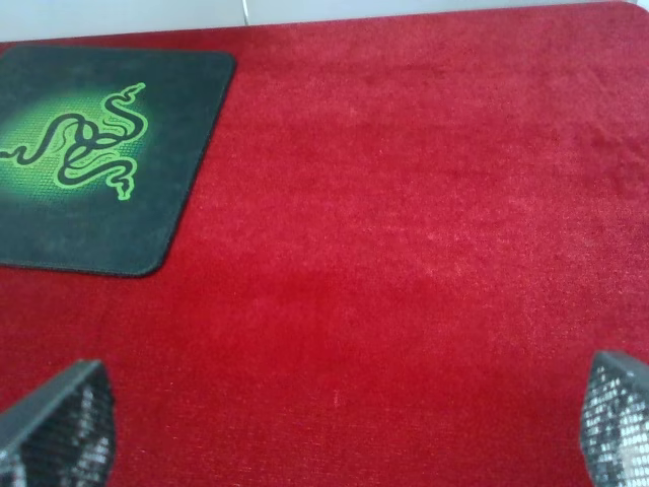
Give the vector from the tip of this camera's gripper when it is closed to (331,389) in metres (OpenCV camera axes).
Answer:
(0.001, 0.059, 0.265)

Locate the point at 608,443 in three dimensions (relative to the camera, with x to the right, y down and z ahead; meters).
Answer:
(0.051, 0.035, 0.110)

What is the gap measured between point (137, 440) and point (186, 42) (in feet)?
1.430

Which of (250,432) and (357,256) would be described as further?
(357,256)

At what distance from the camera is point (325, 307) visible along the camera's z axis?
0.423m

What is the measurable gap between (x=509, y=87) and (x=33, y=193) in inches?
16.65

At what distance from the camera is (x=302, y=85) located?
1.922ft

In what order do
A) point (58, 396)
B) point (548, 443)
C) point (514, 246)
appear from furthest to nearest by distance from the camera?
point (514, 246) > point (548, 443) > point (58, 396)

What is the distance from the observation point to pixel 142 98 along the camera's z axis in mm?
584

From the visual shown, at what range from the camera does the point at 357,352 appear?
39.9 cm

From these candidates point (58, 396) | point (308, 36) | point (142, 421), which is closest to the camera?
point (58, 396)

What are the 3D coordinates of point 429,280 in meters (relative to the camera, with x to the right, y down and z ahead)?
(0.075, 0.024, 0.429)

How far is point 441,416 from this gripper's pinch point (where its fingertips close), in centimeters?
26.6

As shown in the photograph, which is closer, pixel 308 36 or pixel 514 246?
pixel 514 246

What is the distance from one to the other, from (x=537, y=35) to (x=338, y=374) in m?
0.414

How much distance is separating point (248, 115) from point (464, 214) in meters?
0.223

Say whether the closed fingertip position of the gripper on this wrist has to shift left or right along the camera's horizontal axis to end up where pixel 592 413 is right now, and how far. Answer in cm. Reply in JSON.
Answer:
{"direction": "right", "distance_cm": 4.6}

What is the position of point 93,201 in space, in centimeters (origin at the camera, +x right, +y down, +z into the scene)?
(-18.6, -3.7, 50.1)

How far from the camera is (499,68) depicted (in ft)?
1.895

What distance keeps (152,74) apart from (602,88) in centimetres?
42.2

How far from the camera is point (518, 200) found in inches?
18.52

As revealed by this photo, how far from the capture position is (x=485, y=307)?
0.412m

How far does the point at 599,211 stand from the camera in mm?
457

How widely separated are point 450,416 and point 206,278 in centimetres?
19.7

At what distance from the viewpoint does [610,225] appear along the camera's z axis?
44.7cm

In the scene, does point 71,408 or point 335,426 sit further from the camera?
point 335,426

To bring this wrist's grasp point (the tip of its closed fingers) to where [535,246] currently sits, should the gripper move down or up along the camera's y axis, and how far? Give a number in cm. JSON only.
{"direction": "up", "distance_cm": 3.1}
